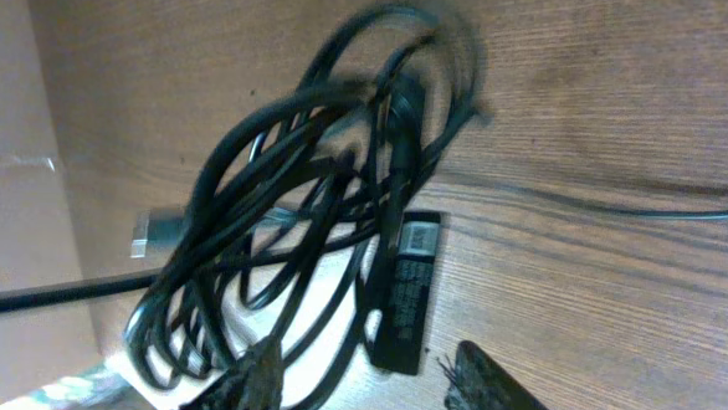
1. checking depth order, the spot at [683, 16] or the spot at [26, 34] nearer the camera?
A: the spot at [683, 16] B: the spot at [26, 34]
A
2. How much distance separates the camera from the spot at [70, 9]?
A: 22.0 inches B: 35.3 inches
A
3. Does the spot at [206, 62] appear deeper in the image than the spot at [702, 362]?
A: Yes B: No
A
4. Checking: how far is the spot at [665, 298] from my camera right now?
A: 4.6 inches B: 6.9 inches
B
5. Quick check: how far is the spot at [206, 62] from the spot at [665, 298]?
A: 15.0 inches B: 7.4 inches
A
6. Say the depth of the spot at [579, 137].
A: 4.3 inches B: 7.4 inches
B
